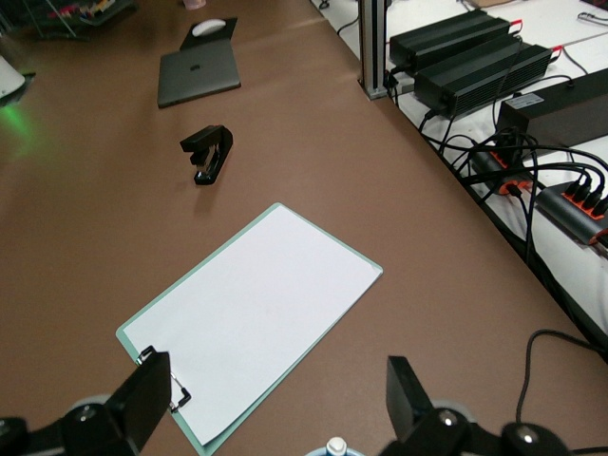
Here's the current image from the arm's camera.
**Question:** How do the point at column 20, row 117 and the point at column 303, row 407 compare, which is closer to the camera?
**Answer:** point at column 303, row 407

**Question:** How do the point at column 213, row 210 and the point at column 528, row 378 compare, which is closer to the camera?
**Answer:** point at column 528, row 378

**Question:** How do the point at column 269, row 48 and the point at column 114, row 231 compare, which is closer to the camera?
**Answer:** point at column 114, row 231

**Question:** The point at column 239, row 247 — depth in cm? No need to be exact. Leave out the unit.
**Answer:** 57

